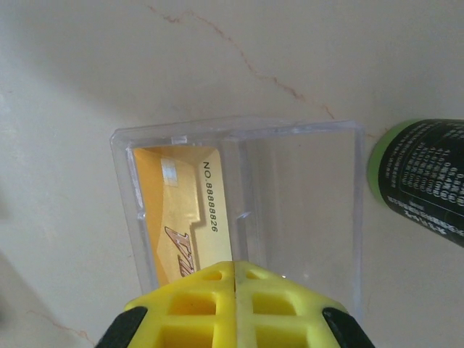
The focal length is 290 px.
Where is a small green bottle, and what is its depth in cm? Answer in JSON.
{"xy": [416, 162], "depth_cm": 11.4}
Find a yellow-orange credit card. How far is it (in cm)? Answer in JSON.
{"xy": [181, 183], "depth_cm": 10.7}
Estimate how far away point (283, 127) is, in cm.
13.5
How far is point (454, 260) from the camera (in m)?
0.17
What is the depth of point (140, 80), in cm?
12.4
